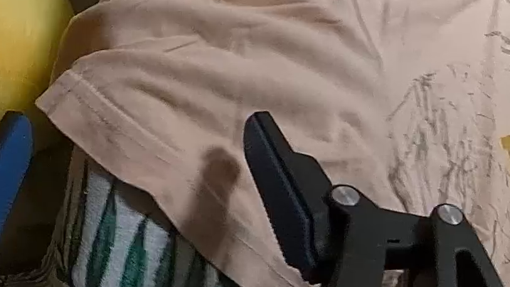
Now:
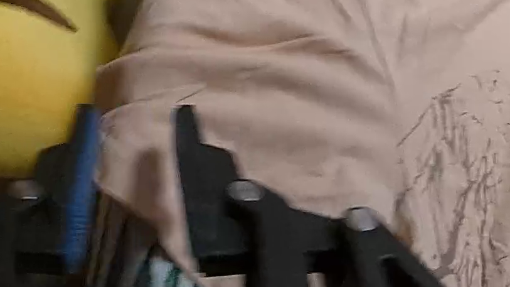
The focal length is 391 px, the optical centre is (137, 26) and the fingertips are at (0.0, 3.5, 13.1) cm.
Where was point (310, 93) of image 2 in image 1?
[306, 57]
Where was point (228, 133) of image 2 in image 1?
[231, 91]
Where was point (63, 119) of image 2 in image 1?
[17, 81]
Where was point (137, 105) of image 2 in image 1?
[120, 51]
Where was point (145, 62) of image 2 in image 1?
[133, 7]
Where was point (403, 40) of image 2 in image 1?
[386, 20]
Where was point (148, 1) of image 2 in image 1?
out of view
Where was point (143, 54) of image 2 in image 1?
[131, 0]
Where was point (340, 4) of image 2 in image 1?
out of view
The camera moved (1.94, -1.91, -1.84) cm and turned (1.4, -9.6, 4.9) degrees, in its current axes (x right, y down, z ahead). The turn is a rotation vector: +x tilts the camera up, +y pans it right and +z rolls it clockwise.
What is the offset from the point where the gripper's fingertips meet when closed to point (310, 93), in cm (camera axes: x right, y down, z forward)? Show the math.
In image 1: (306, 57)
Lens distortion: noticeable, but triangulation still works here
With the camera's turn undone = (306, 57) rotated by (-1.4, 9.6, -4.9) degrees = (394, 51)
Shift in x = 394 - 310 = 84 px
Pixels from centre = 394 - 137 = 257 px
Depth = (focal length * move right - pixels from centre * move ahead) / shift = (391 * 1.94 - 257 * (-1.84)) / 84 = (758.54 - (-472.88)) / 84 = 1231.42 / 84 = 14.7 cm
Right of the camera ≈ 7.0 cm
Down from the camera ≈ 2.7 cm
From the fingertips = (right, down, depth) - fingertips = (7.0, 2.7, 14.7) - (0.0, 3.5, 13.1) = (7.0, -0.8, 1.6) cm
Between the fingers? no
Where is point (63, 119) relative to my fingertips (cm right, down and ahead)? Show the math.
In image 1: (17, 81)
Lens distortion: too large to triangulate
Depth ≈ 25.5 cm
Right of the camera ≈ -4.9 cm
Down from the camera ≈ 6.3 cm
From the fingertips = (right, down, depth) - fingertips = (-4.9, 6.3, 25.5) - (0.0, 3.5, 13.1) = (-4.9, 2.8, 12.4) cm
Between the fingers? no
